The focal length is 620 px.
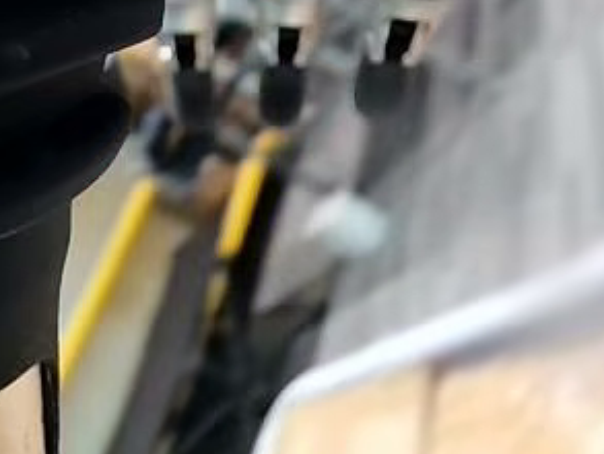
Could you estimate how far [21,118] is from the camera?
5.8cm

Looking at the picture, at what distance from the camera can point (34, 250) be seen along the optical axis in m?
0.066

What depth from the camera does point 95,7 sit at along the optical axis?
5.5 centimetres

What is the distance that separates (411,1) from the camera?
0.136 m
